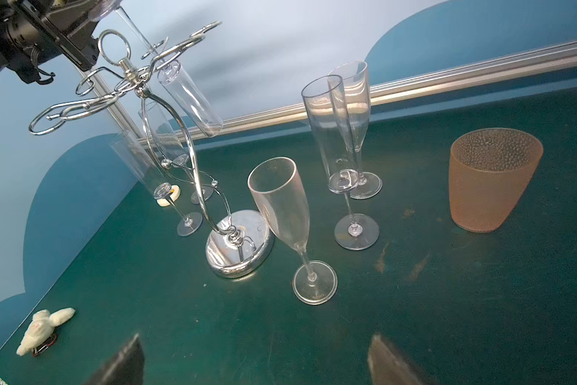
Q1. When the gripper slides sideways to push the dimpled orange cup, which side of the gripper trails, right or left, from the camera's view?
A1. left

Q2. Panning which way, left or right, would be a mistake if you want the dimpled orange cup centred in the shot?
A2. left

